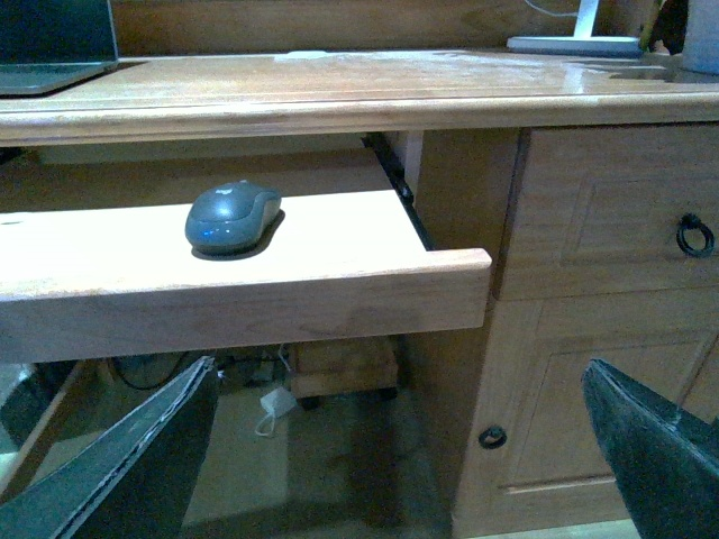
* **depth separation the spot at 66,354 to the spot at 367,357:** 27.9 inches
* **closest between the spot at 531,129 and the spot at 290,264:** The spot at 290,264
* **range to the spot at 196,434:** 3.5 inches
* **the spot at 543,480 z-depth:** 28.7 inches
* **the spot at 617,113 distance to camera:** 15.9 inches
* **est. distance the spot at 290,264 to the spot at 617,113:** 13.2 inches
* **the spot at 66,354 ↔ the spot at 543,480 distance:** 28.6 inches
